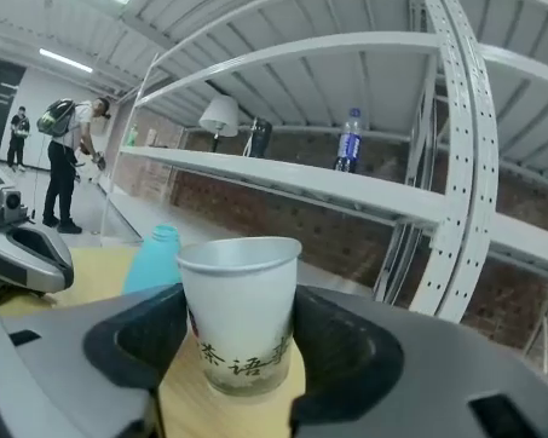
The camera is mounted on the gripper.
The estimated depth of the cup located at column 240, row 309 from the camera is 0.074 m.
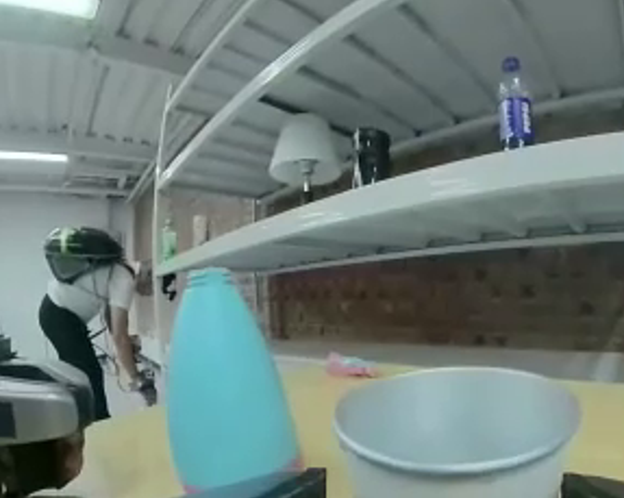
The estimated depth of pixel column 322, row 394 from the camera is 0.380 m.
